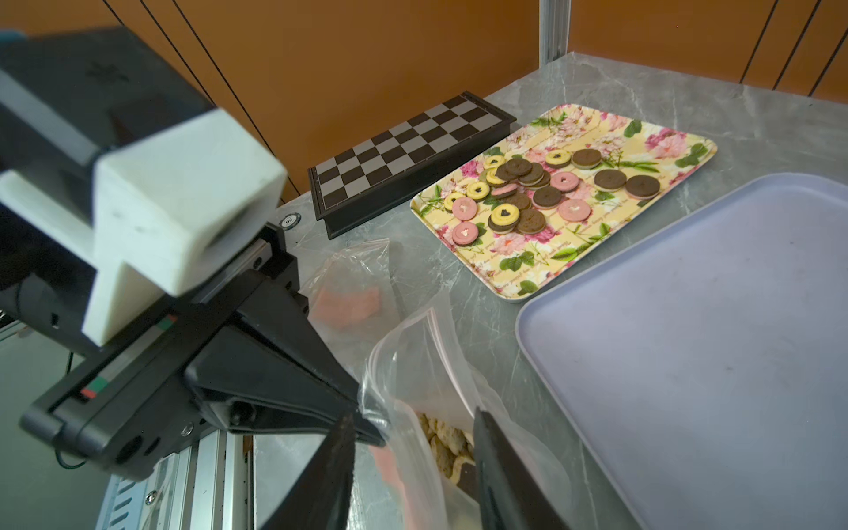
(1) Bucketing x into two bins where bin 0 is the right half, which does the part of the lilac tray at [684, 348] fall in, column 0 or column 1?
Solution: Column 0.
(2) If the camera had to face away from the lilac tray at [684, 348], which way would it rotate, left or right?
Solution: Left.
